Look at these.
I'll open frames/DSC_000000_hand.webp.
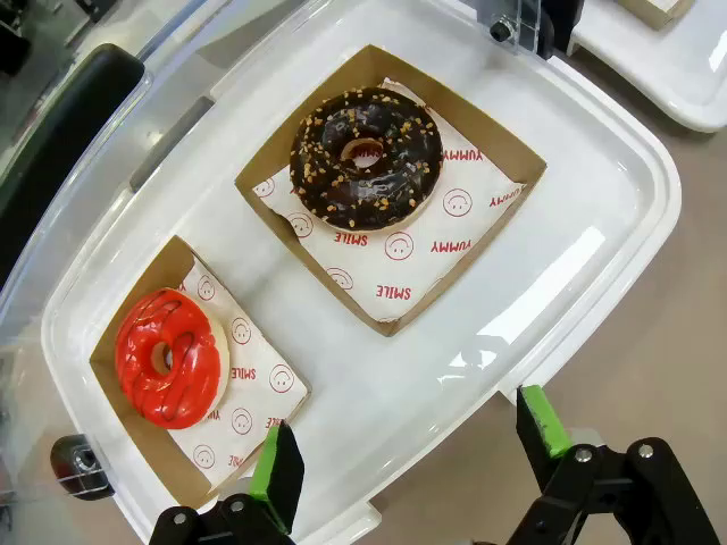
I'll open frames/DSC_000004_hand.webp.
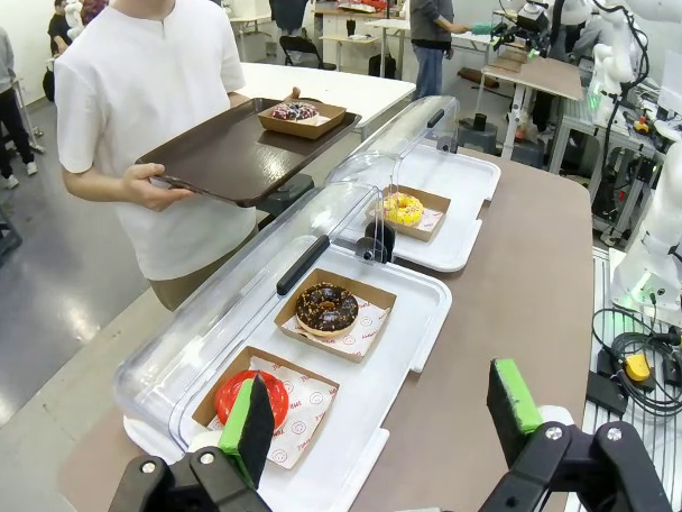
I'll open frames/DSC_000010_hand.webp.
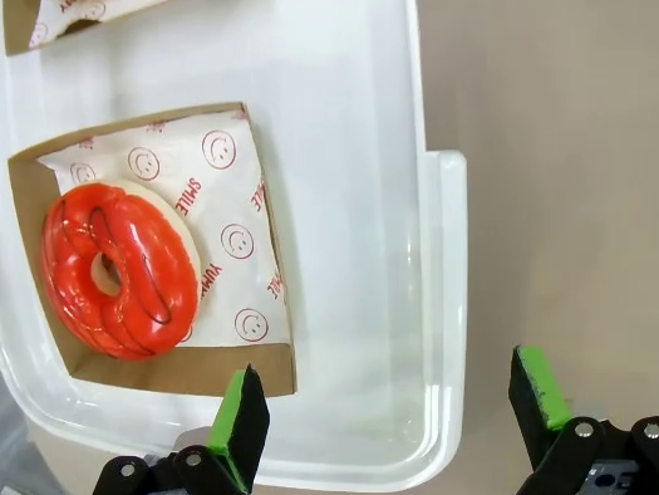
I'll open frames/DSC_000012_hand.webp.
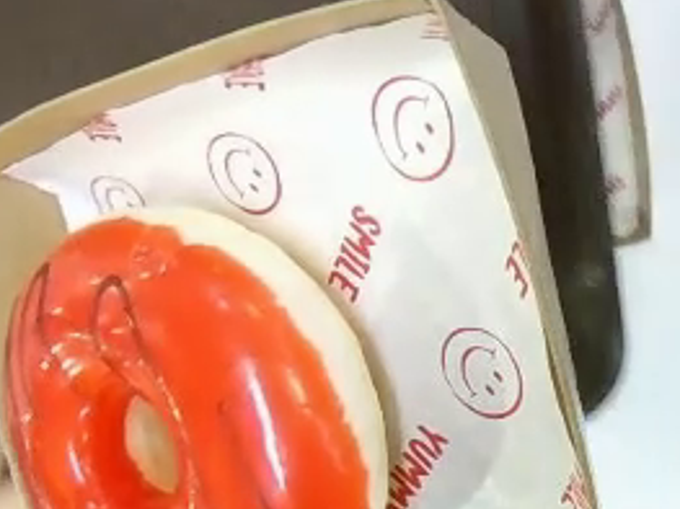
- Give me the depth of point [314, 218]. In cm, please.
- around 17.2 cm
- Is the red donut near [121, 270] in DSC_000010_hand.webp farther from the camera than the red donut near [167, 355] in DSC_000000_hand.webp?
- nope
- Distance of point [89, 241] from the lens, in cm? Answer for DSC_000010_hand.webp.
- around 19.2 cm
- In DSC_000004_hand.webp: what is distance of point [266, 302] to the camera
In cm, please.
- around 38.2 cm
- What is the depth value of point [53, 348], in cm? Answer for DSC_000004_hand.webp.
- around 153.1 cm
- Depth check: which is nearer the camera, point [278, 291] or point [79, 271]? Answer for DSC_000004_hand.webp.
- point [278, 291]
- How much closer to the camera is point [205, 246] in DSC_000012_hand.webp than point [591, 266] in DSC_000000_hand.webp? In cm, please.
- 5.3 cm
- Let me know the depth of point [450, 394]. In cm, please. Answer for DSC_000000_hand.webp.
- around 22.6 cm
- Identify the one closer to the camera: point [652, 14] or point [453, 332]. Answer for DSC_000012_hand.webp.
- point [453, 332]
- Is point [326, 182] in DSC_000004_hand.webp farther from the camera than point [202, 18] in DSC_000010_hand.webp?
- yep
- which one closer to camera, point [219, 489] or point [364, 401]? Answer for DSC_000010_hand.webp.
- point [219, 489]
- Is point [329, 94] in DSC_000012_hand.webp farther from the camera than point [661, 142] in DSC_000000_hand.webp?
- nope
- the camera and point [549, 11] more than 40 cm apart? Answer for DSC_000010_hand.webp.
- nope
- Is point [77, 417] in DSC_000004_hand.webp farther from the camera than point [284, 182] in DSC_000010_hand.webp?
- yep
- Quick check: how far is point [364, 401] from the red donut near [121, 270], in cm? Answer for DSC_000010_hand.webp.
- around 13.7 cm
